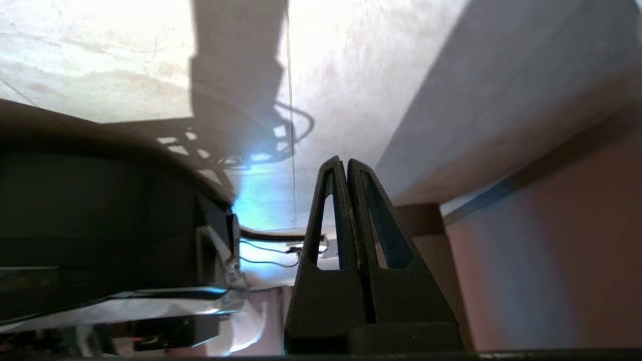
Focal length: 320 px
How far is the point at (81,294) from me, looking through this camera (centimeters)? 34.5 cm
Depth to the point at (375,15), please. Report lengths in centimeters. 30.8 cm
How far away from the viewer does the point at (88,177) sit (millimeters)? 421 mm
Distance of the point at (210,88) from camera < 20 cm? No
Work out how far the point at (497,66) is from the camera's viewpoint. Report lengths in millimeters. 415 mm
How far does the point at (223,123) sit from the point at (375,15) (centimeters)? 25.0 cm
